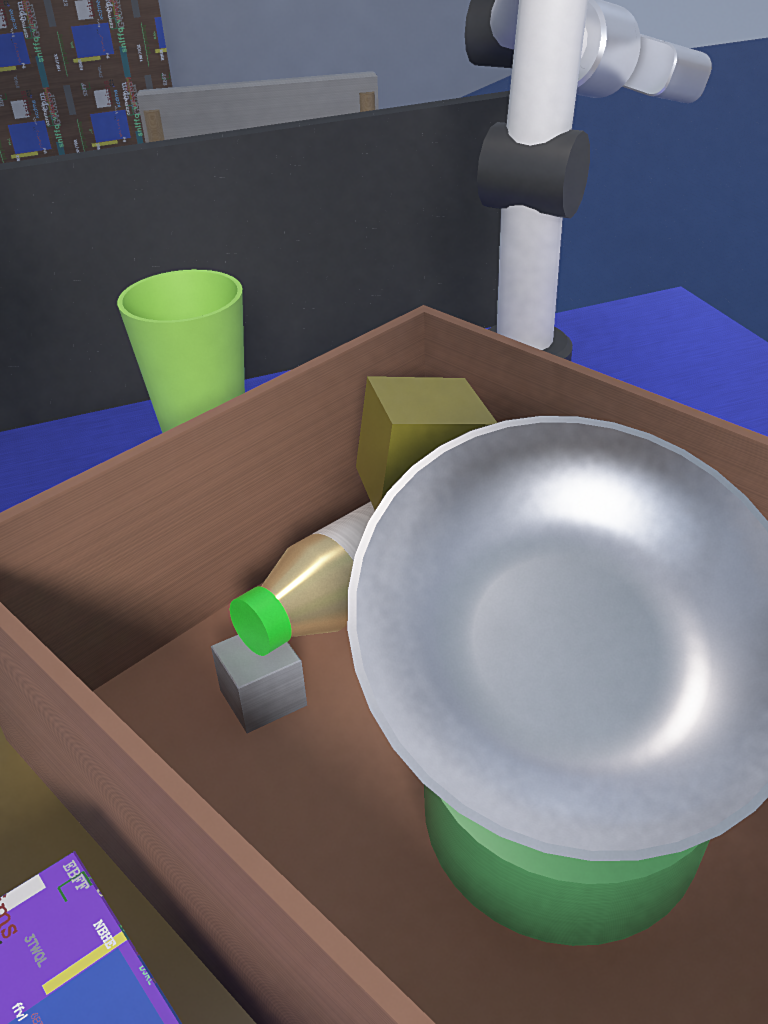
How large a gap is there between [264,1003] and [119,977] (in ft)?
0.195

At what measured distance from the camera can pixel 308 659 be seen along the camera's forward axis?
491mm

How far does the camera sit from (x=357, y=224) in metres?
0.988

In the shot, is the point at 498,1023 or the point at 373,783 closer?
the point at 498,1023

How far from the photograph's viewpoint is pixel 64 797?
0.418m

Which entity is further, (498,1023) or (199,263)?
(199,263)

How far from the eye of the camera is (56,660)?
0.334 metres

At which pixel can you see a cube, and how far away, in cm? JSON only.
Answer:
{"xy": [259, 682], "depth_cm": 43.9}

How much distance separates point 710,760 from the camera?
327 mm

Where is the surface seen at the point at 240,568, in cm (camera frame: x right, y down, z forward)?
(-7.9, 3.1, 52.1)

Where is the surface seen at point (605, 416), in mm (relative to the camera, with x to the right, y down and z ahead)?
(113, -49, 483)

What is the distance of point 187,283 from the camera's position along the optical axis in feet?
2.077

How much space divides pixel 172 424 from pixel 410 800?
317 mm

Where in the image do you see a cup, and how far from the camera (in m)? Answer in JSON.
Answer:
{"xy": [190, 348], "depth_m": 0.584}

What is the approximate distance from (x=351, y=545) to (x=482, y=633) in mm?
117

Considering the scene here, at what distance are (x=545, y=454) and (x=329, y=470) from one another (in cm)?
19.2

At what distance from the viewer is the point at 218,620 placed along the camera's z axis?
51.7 cm

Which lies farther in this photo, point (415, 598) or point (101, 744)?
point (415, 598)

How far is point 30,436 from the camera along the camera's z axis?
2.234ft
